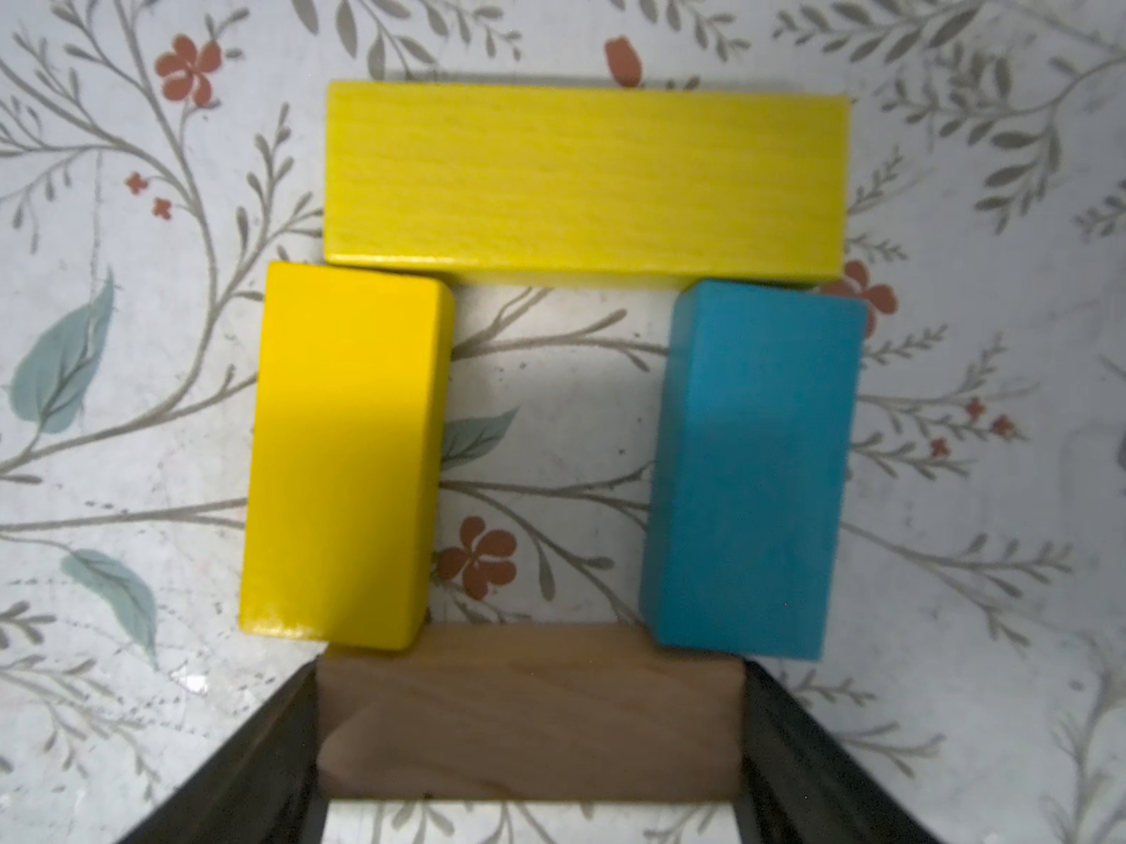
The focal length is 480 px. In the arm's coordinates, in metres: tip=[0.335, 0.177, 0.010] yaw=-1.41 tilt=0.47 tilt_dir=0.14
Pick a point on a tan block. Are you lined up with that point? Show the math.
Tan block: at (529, 716)
Spot straight below the gripper: (538, 688)
Offset right in the picture ~ -0.003 m
Offset up in the picture ~ 0.002 m
Picture right, in the arm's axes = (cos(yaw), sin(yaw)) = (cos(-1.41), sin(-1.41)) = (0.160, -0.987)
Picture up, in the arm's axes = (-sin(yaw), cos(yaw)) = (0.987, 0.160)
Move = offset right * picture right + offset up * picture up = -0.003 * (0.160, -0.987) + 0.002 * (0.987, 0.160) = (0.001, 0.003) m
Target = tip + move = (0.335, 0.177) + (0.001, 0.003) = (0.336, 0.180) m
Distance to move = sqrt(0.001**2 + 0.003**2) = 0.003 m
Lined up (within 0.02 m)? 0.003 < 0.02, so yes
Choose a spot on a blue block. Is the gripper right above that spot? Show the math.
Blue block: at (752, 472)
Spot straight below the gripper: (538, 688)
Offset right in the picture ~ 0.036 m
Offset up in the picture ~ 0.043 m
Picture right, in the arm's axes = (cos(yaw), sin(yaw)) = (cos(-1.41), sin(-1.41)) = (0.160, -0.987)
Picture up, in the arm's axes = (-sin(yaw), cos(yaw)) = (0.987, 0.160)
Move = offset right * picture right + offset up * picture up = 0.036 * (0.160, -0.987) + 0.043 * (0.987, 0.160) = (0.048, -0.029) m
Target = tip + move = (0.335, 0.177) + (0.048, -0.029) = (0.383, 0.148) m
Distance to move = sqrt(0.048**2 + (-0.029)**2) = 0.056 m
Lined up (within 0.02 m)? 0.056 >= 0.02, so no
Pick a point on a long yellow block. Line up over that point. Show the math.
Long yellow block: at (582, 175)
Spot straight below the gripper: (538, 688)
Offset right in the picture ~ 0.006 m
Offset up in the picture ~ 0.089 m
Picture right, in the arm's axes = (cos(yaw), sin(yaw)) = (cos(-1.41), sin(-1.41)) = (0.160, -0.987)
Picture up, in the arm's axes = (-sin(yaw), cos(yaw)) = (0.987, 0.160)
Move = offset right * picture right + offset up * picture up = 0.006 * (0.160, -0.987) + 0.089 * (0.987, 0.160) = (0.089, 0.008) m
Target = tip + move = (0.335, 0.177) + (0.089, 0.008) = (0.424, 0.185) m
Distance to move = sqrt(0.089**2 + 0.008**2) = 0.089 m
Lined up before moving (within 0.02 m)? 0.089 >= 0.02, so no
